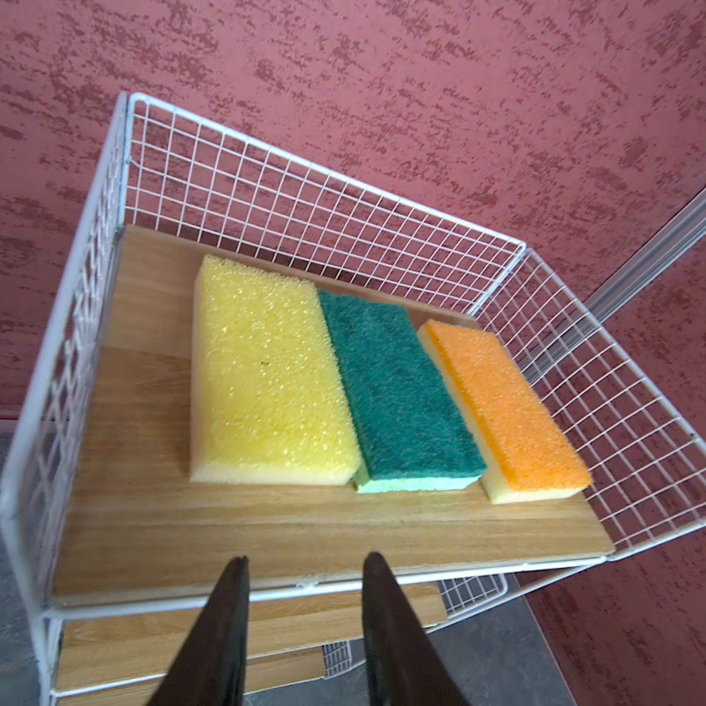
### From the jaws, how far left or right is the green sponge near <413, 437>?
55 mm right

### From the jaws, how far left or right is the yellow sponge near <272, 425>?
12 mm left

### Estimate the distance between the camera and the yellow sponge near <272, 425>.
161 mm

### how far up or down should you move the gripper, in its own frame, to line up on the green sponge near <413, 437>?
35 mm down

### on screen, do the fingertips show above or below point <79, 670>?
above

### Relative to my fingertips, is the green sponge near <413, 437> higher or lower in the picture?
higher

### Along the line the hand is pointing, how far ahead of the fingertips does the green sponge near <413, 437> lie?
94 mm

